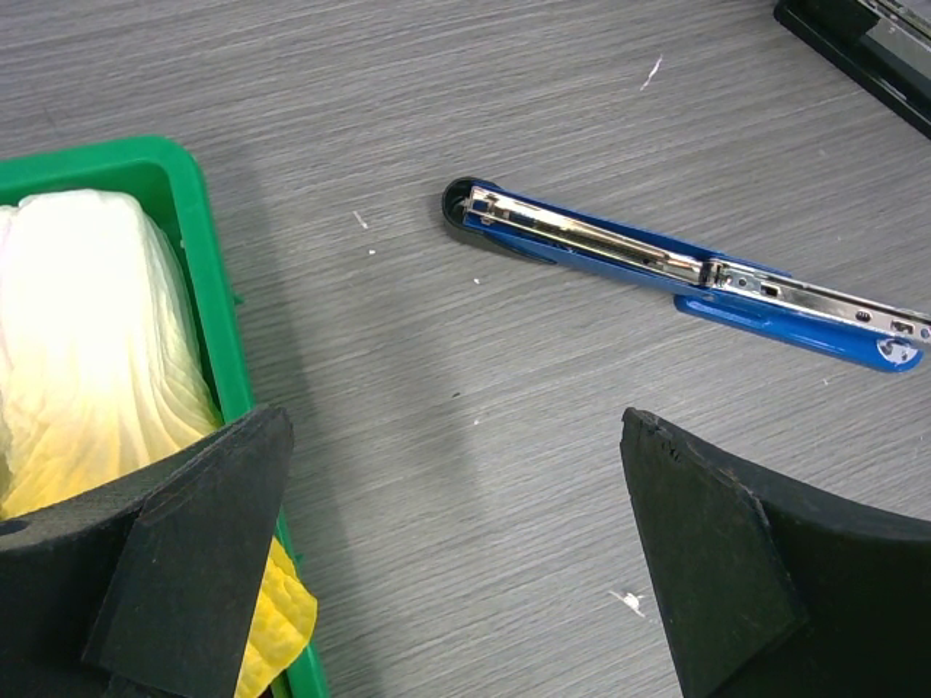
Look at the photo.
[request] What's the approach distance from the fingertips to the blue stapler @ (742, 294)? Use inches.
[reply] About 5.0 inches
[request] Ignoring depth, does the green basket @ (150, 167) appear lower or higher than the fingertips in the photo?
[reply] Higher
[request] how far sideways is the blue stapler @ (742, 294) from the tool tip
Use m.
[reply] Right: 0.145 metres
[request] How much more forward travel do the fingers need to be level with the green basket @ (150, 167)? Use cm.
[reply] About 11.8 centimetres
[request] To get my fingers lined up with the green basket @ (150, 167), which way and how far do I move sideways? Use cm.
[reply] Left: 12.0 centimetres
